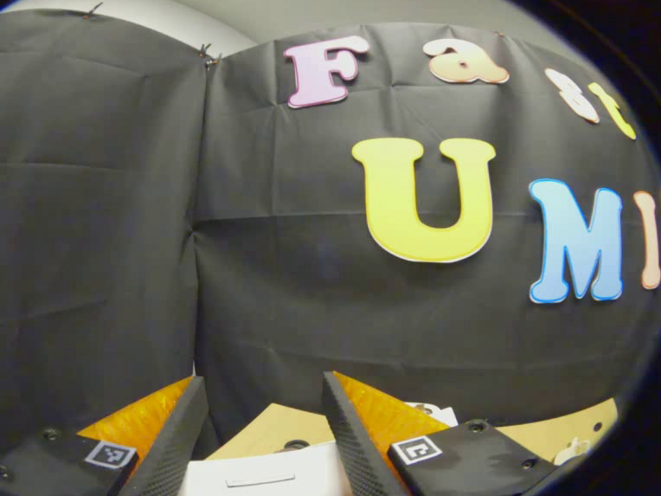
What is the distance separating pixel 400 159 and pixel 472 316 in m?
0.437

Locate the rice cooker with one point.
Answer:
(268, 487)

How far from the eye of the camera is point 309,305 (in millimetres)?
683

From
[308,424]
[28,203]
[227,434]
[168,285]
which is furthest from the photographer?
[227,434]

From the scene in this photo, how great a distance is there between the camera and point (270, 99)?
2.485 ft

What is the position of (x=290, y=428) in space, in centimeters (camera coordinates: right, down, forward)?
(-6.9, 52.7, 56.8)

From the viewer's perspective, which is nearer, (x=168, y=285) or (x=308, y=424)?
(x=308, y=424)

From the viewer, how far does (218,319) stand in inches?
30.09

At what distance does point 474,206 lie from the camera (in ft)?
1.851

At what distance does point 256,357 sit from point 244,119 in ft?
2.782

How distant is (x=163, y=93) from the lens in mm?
652

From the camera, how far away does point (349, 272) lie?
65.2 cm

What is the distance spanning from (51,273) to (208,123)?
2.472ft

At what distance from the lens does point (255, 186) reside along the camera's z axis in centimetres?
74.0

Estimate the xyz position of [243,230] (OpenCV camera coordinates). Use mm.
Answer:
(-242, -57, 744)

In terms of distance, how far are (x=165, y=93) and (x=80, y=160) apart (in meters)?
0.421

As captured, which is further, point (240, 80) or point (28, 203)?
point (240, 80)

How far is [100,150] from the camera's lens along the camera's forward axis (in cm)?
48.3
